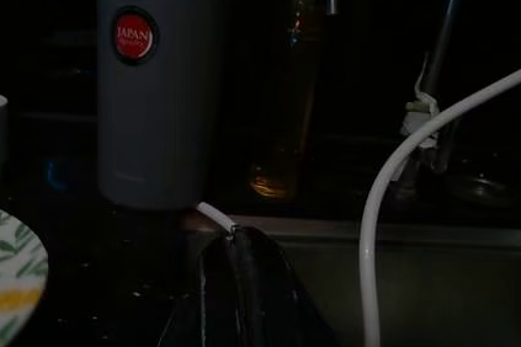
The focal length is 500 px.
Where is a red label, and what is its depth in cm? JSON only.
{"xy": [134, 32], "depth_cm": 41.0}
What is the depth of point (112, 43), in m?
0.42
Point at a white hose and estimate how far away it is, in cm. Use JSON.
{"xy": [457, 110], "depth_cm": 42.1}
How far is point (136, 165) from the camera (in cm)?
45.4
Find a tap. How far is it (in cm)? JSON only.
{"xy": [435, 156], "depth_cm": 51.3}
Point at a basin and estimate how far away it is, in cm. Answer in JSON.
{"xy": [484, 309], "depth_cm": 54.2}
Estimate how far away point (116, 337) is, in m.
0.30
